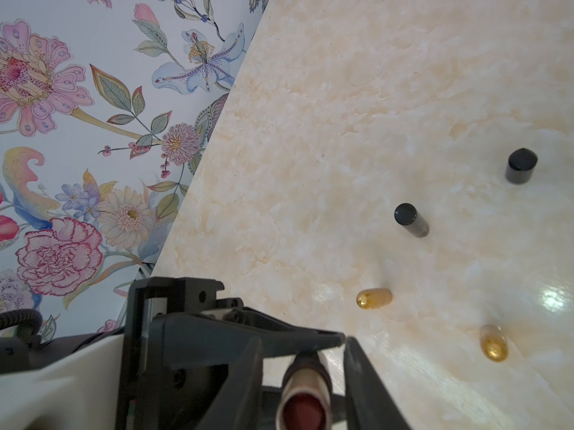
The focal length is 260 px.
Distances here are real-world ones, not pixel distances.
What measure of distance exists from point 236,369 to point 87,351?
57 millimetres

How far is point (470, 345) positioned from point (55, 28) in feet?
2.205

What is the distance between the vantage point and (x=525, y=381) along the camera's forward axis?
22.2 centimetres

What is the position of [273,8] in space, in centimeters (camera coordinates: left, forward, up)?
(2.8, 54.6, 40.7)

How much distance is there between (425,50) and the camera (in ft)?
1.091

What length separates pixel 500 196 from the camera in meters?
0.256

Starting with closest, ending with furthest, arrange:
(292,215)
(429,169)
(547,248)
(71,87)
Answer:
1. (547,248)
2. (429,169)
3. (292,215)
4. (71,87)

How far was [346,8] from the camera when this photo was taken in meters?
0.427

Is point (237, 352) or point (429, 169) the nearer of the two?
point (237, 352)

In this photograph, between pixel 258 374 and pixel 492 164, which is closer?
pixel 258 374

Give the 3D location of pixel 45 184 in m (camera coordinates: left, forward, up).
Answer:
(0.415, 0.477, 0.050)

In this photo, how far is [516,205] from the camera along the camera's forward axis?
247mm

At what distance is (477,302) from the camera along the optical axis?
0.251m

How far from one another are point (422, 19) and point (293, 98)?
0.217 m

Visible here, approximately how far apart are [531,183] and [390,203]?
13.6cm

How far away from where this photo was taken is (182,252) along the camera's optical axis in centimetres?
56.1

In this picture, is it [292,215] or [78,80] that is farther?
[78,80]

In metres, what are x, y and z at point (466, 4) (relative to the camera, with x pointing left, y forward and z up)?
(-0.228, 0.312, 0.249)

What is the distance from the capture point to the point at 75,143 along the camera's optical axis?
0.483 m

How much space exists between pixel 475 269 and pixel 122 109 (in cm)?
60.7

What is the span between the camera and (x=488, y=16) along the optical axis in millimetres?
294

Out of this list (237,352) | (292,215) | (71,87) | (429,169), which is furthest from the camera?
(71,87)

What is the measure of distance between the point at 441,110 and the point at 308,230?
0.224 m
